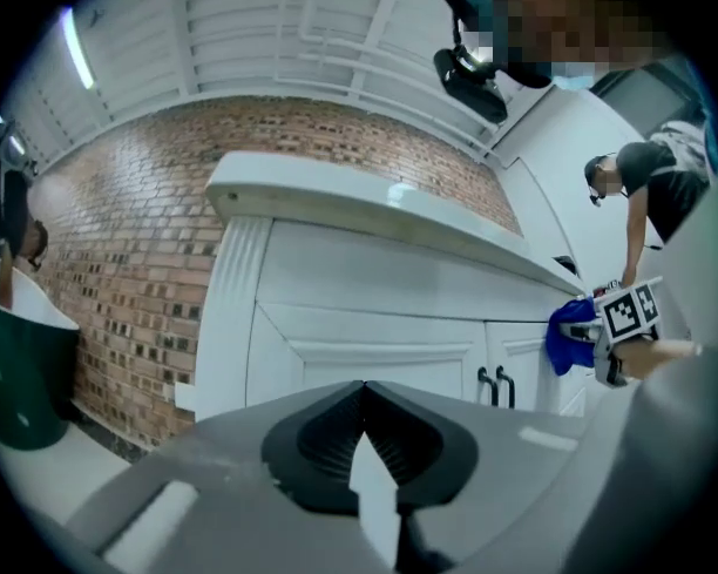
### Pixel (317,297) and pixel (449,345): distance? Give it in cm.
about 16.3 centimetres

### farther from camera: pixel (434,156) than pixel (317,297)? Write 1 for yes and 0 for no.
1

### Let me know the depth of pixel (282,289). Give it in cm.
about 16.0 centimetres

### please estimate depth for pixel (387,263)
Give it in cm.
about 19.9 centimetres

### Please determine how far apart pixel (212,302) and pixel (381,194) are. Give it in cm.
about 19.4 centimetres

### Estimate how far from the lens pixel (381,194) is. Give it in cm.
about 16.8 centimetres

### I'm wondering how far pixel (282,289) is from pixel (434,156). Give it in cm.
about 163.0 centimetres

